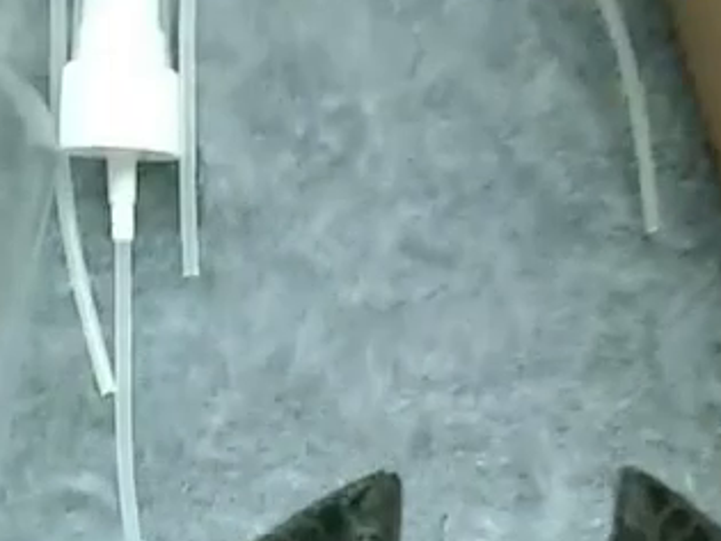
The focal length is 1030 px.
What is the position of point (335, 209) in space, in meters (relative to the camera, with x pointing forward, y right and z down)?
(0.224, -0.005, -0.013)

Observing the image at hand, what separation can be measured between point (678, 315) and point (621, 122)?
0.045 metres

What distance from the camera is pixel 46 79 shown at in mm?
224

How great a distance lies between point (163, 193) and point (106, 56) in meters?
0.030

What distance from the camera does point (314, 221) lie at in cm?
22.4

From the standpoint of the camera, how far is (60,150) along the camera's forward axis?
224 millimetres

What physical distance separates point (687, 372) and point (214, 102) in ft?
0.388

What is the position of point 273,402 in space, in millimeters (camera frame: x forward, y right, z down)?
(224, -19, 28)

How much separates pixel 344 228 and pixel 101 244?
5.0 cm

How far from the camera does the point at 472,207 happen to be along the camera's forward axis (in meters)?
0.224

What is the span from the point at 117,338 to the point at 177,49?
0.201 ft

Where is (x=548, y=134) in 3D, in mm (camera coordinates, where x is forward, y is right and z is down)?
(224, 41, -30)

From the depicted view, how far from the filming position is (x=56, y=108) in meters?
0.224

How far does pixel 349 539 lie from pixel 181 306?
11.9cm

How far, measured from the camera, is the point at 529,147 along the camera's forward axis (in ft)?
0.734

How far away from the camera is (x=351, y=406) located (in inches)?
8.81

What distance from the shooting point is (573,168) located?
0.734ft

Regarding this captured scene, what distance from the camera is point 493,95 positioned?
224 mm
